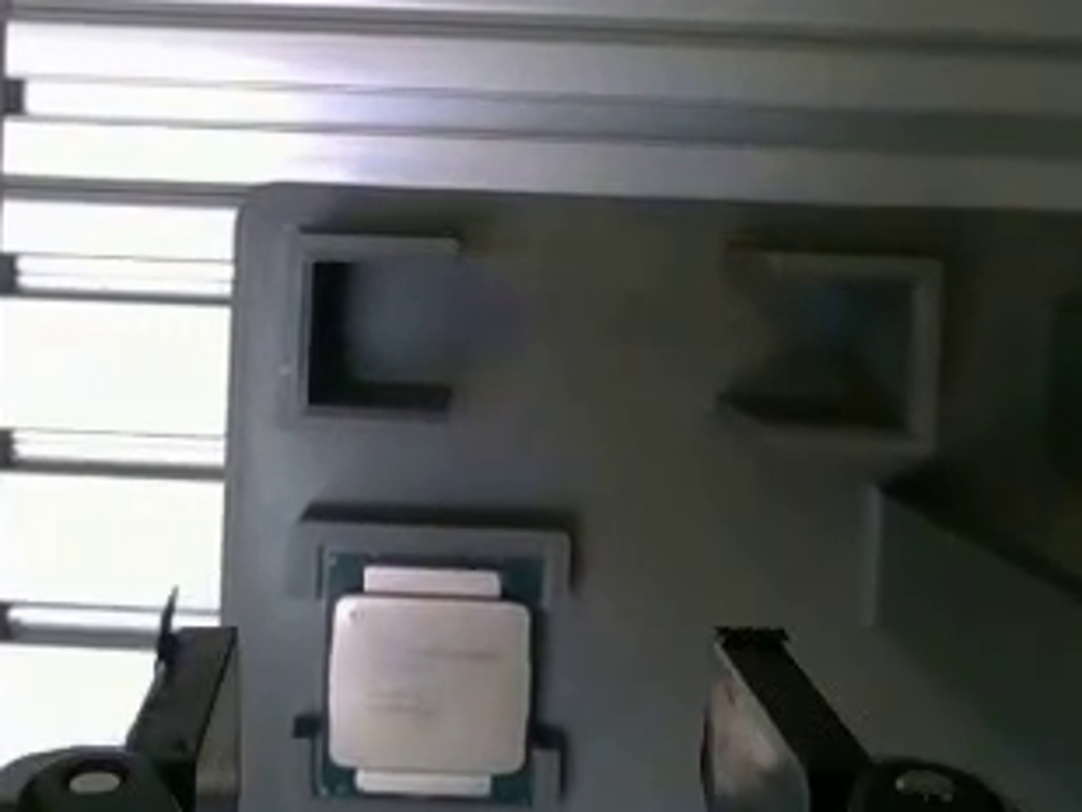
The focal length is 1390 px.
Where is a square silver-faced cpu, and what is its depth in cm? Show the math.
Pixel: (428, 680)
Endpoints: (327, 696), (530, 696)
Apparent span = 530 - 327 = 203 px
True span ≈ 4.3 cm
Depth = focal length * true span / apparent span = 1390 * 4.3 / 203 = 29.4 cm
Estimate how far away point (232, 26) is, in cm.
30.9
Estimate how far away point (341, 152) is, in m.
0.310
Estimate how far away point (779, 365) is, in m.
0.304
